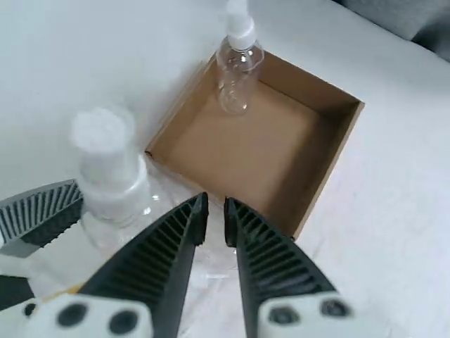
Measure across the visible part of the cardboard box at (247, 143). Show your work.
Actual size: about 16.1 cm
Edge pixels: (218, 199), (290, 64)
Apparent size = sqrt((290 - 218)^2 + (199 - 64)^2) = 153 px
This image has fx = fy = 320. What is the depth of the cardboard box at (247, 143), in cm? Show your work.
Distance = focal length * actual size / apparent size = 320 * 16.1 / 153 = 33.7 cm
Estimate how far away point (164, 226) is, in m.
0.12
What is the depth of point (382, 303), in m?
0.31
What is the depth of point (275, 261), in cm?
9.7
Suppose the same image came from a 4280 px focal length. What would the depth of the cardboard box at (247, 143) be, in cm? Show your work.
Distance = focal length * actual size / apparent size = 4280 * 16.1 / 153 = 450.4 cm
